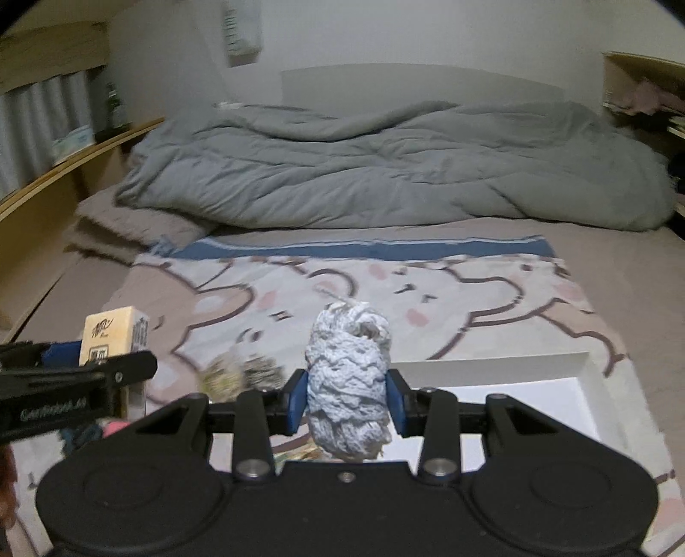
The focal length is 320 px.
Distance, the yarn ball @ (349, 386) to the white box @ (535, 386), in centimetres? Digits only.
36.6
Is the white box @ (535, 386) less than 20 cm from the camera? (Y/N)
N
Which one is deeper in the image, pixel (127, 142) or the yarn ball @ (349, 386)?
pixel (127, 142)
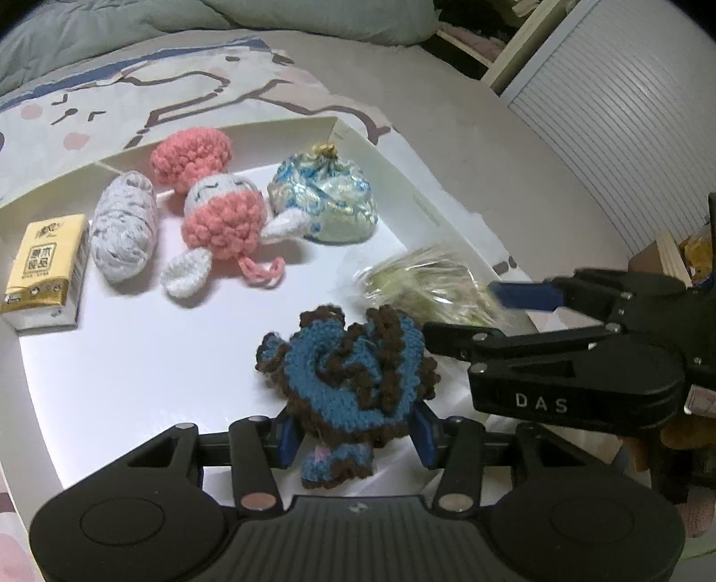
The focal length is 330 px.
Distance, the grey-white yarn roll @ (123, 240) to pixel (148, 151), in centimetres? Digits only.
8.3
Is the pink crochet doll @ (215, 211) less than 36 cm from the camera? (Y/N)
Y
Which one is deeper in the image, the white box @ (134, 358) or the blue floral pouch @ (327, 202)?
blue floral pouch
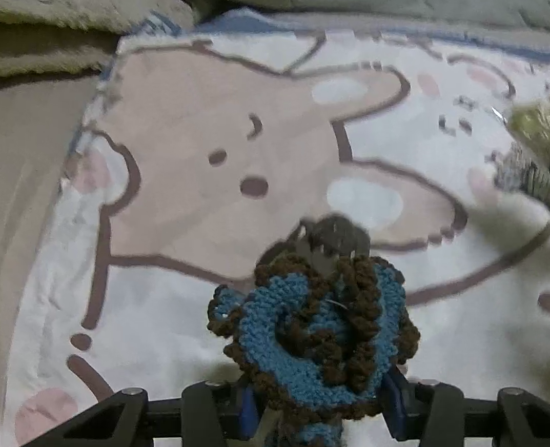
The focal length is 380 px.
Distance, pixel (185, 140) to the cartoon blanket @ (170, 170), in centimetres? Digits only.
4.3
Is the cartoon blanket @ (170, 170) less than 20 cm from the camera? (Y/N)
N
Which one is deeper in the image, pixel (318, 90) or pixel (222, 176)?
pixel (318, 90)
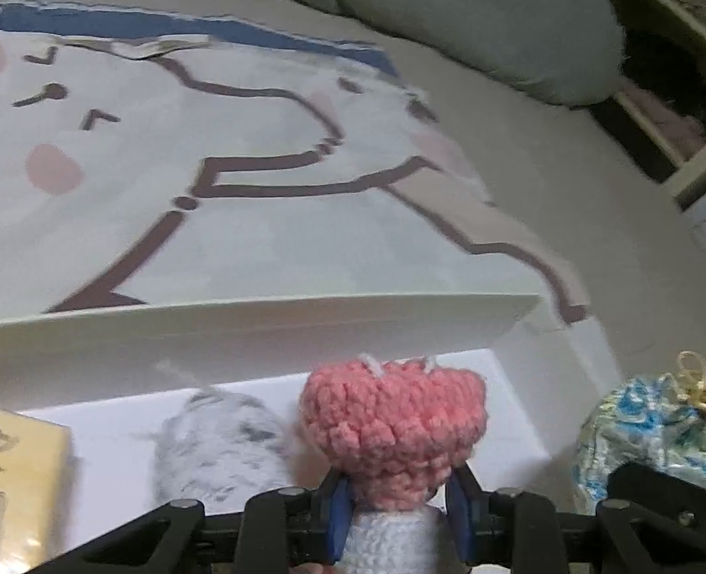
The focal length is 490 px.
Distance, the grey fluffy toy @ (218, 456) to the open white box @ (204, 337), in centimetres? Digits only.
4.7
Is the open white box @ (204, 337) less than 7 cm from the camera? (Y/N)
N
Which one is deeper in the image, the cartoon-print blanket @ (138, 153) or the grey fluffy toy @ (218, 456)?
cartoon-print blanket
